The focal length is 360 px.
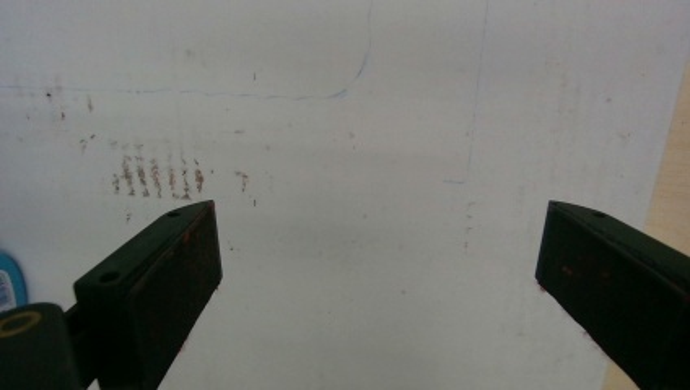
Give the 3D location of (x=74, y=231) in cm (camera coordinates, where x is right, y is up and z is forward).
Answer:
(-21.4, -2.9, 27.8)

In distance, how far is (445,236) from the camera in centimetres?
25.0

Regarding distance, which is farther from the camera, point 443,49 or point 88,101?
point 88,101

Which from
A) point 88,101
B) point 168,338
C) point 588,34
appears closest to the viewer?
point 168,338

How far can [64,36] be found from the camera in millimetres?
244

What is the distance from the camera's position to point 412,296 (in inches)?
10.36

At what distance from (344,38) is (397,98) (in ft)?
0.170

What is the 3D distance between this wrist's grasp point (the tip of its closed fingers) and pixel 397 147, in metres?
0.136

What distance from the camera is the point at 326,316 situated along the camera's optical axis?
27.4cm

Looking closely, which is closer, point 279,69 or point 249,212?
point 279,69

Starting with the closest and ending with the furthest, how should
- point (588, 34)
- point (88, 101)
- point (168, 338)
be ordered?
1. point (168, 338)
2. point (588, 34)
3. point (88, 101)

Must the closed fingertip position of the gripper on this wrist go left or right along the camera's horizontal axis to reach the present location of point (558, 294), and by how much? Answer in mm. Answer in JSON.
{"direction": "right", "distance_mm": 42}

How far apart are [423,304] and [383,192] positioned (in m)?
0.091

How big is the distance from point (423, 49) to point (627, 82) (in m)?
0.127

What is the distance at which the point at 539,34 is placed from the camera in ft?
0.710

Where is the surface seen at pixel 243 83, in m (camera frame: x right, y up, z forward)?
(-0.069, 0.076, 0.240)

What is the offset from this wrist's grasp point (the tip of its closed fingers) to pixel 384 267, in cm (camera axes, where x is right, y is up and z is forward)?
(2.1, -4.7, 14.8)

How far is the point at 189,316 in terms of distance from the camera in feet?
0.264

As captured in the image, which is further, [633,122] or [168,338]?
[633,122]

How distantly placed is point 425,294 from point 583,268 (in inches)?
7.69

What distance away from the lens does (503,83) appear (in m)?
0.224

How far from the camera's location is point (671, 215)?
0.237m

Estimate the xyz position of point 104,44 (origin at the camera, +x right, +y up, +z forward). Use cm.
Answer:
(-16.6, 10.4, 24.3)

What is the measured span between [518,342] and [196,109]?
29.0 cm

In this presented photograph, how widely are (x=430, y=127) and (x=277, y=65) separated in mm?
110

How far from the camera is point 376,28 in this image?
22.4cm

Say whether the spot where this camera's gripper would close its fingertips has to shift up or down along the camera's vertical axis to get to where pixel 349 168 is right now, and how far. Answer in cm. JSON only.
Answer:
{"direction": "up", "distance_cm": 2.5}
